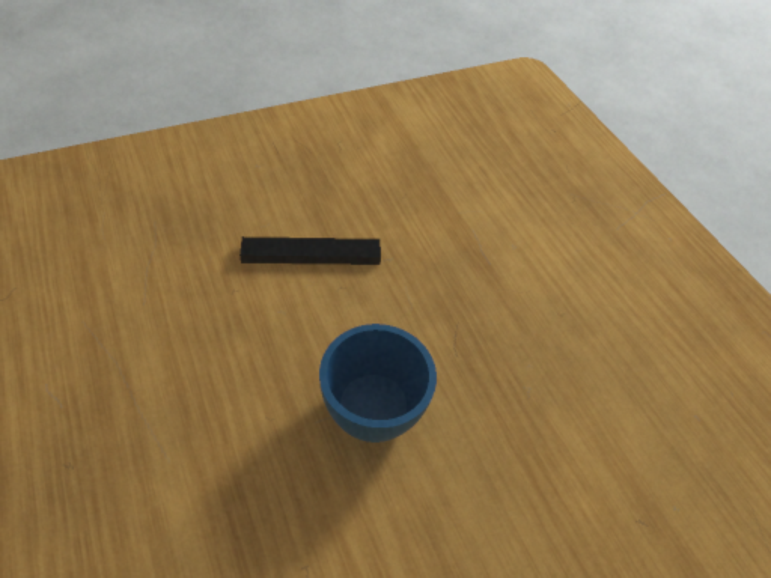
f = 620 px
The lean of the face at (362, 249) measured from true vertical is 88°.
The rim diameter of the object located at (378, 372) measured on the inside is 0.041 metres.
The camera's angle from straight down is 37°.
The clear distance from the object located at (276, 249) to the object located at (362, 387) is 0.062 metres.
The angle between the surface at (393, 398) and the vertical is 90°.
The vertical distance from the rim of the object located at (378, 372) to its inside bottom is 0.028 metres.
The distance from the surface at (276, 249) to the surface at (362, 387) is 0.089 metres.
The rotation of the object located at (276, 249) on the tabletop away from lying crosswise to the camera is 3°.
